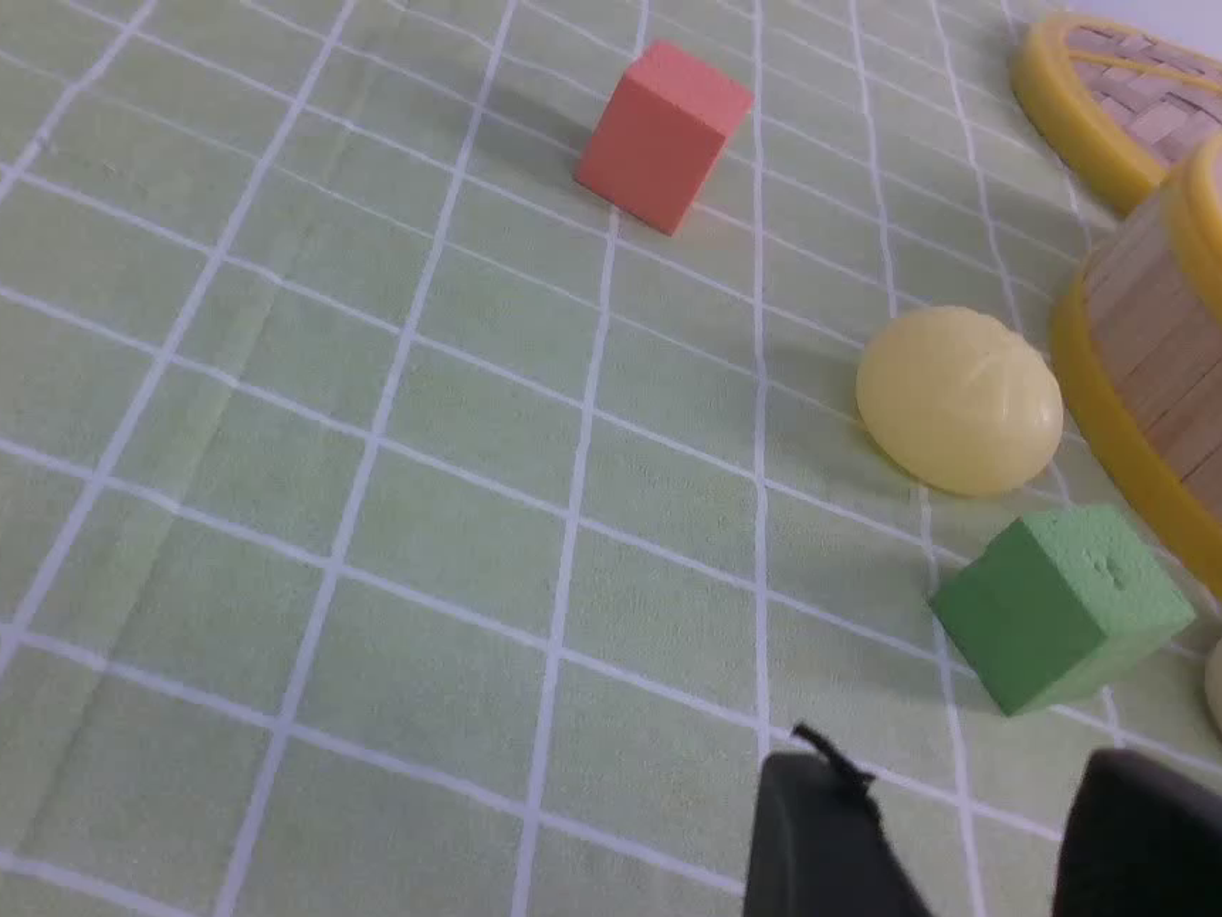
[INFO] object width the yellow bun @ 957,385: 55 millimetres.
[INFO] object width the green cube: 48 millimetres.
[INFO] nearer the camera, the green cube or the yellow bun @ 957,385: The green cube.
